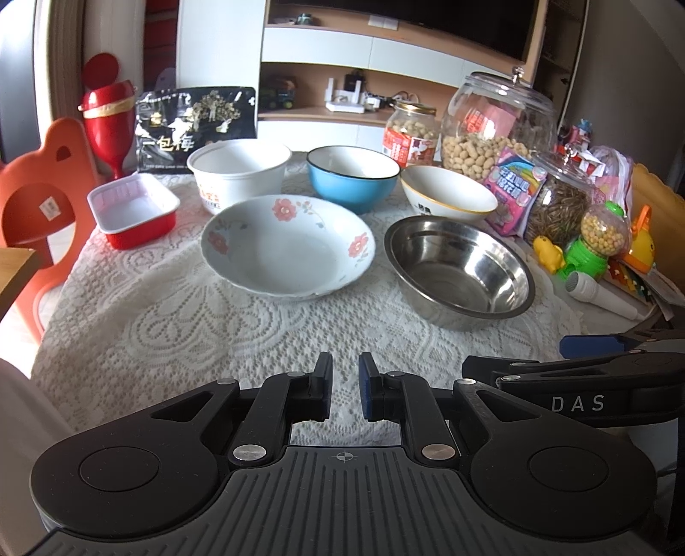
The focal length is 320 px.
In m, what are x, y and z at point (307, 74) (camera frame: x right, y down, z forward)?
(-0.225, -1.292, 1.682)

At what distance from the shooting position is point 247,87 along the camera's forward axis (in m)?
0.47

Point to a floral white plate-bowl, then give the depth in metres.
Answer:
(287,243), 0.389 metres

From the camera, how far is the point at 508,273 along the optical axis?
346 mm

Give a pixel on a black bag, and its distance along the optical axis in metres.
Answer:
(195, 127), 0.478 metres

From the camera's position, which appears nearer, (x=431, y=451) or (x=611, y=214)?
(x=431, y=451)

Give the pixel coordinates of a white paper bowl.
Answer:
(239,171)

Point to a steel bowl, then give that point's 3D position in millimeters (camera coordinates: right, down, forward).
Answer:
(460, 271), at (148, -13, 387)

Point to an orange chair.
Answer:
(38,205)

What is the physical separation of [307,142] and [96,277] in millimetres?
1637

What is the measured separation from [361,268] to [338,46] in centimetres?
162.5

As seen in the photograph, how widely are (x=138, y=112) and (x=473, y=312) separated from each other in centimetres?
63.3

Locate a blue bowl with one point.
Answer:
(354, 175)

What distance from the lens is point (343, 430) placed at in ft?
0.74

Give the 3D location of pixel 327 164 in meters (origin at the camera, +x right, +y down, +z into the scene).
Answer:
(-0.026, -0.190, 0.493)

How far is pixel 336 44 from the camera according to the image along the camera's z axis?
1360 mm

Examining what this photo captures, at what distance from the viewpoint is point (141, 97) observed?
43.1 centimetres

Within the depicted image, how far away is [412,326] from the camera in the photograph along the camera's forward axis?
12.55 inches

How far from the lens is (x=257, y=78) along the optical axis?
1401 mm

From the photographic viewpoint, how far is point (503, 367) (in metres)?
0.15

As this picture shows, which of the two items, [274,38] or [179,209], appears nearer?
[179,209]

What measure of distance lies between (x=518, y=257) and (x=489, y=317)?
129 millimetres

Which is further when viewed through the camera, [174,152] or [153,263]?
[174,152]
